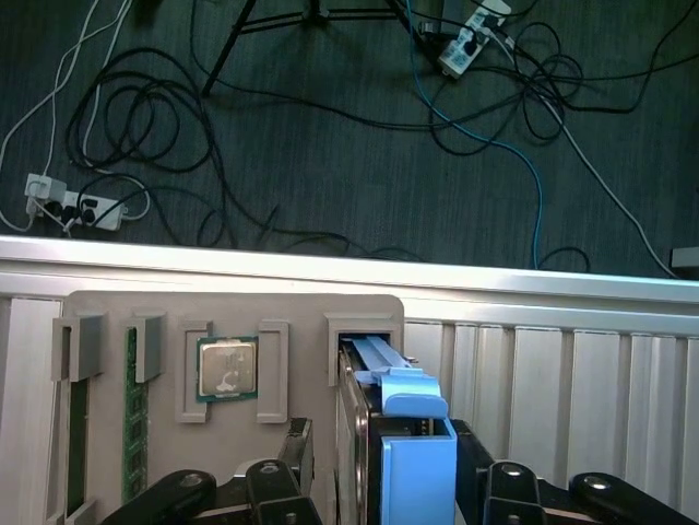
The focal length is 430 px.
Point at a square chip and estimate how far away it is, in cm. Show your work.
Position in the image: (226, 361)
Endpoints: (226, 338), (226, 398)
Size in the image = 398 - 338 = 60 px
True size: about 3.6 cm
Distance from the camera = focal length * true size / size in the image = 430 * 3.6 / 60 = 25.8 cm
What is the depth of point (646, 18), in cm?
117.4
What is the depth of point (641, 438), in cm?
28.5
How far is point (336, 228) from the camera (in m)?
1.123
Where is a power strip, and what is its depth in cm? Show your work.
Position in the image: (462, 49)
Endpoints: (462, 28), (484, 45)
Size in the image = sqrt((484 - 462)^2 + (45 - 28)^2) = 28 px
True size: about 7.2 cm
Distance from the camera = focal length * true size / size in the image = 430 * 7.2 / 28 = 110.6 cm
